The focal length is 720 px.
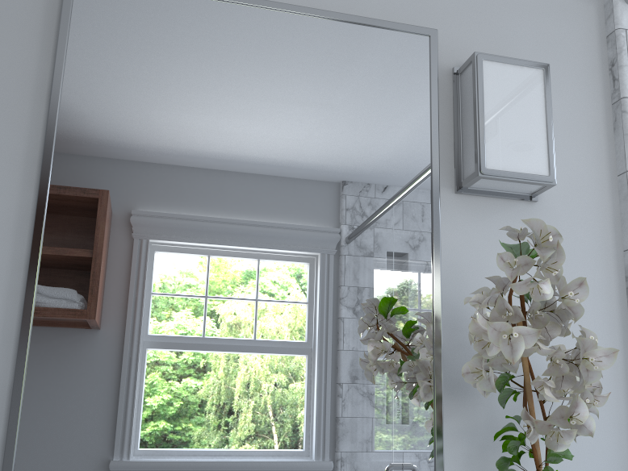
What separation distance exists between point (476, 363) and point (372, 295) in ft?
0.84

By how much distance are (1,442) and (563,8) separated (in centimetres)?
137

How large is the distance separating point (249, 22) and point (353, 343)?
0.62 metres

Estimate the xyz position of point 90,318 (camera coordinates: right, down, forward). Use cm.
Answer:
(-35, 13, 114)

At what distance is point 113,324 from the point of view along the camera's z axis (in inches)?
45.2

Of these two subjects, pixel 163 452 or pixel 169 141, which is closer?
pixel 163 452

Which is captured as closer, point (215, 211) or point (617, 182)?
point (215, 211)

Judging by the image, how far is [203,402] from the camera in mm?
1149

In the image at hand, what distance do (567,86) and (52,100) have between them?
1.02m

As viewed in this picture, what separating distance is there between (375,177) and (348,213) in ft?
0.30

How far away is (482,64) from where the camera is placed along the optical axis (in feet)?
4.43

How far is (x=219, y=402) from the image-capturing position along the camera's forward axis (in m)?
1.15

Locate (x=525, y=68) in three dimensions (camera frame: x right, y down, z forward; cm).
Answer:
(41, -33, 137)

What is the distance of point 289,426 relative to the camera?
3.84ft

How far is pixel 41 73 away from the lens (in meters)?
1.25

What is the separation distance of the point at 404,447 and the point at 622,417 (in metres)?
0.46

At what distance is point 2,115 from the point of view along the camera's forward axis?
1.21 m

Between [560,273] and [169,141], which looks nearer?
[560,273]

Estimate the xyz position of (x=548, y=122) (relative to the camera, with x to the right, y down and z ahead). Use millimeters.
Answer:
(449, -215, 1350)

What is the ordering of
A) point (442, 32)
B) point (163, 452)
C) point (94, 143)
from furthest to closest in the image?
1. point (442, 32)
2. point (94, 143)
3. point (163, 452)

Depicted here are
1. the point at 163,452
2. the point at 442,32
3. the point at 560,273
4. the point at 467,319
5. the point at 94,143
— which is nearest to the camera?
the point at 560,273

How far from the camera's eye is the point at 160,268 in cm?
119

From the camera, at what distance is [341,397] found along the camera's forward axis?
1201mm
